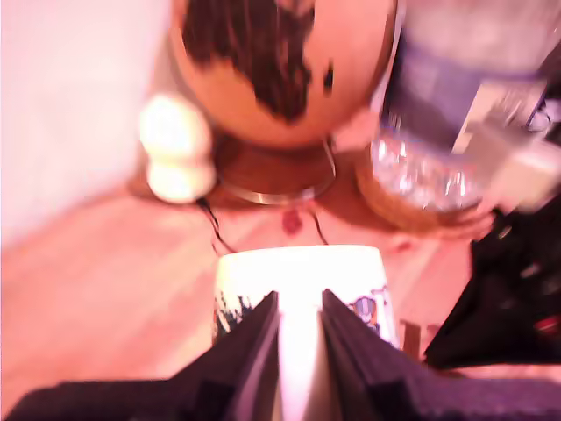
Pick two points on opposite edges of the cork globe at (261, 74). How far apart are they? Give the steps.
Real span ~ 19.6 cm
Edge pixels: (181, 74), (380, 74)
Apparent span = 380 - 181 = 199 px
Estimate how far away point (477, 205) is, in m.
0.468
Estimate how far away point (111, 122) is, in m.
0.444
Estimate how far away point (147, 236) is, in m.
0.432
